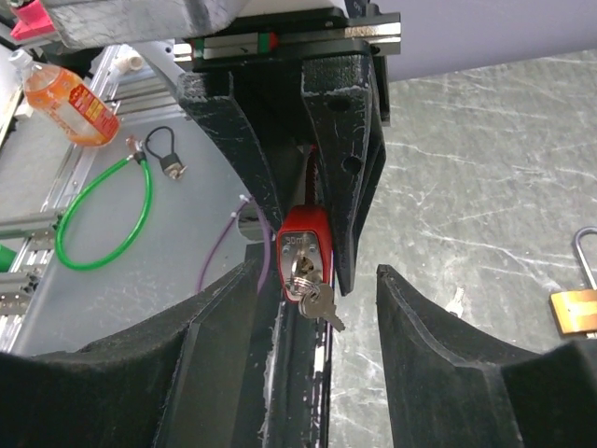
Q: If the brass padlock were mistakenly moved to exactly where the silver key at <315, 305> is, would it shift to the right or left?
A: left
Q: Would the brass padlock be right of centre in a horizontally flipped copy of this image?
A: no
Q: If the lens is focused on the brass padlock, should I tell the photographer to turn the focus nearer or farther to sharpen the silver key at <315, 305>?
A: nearer
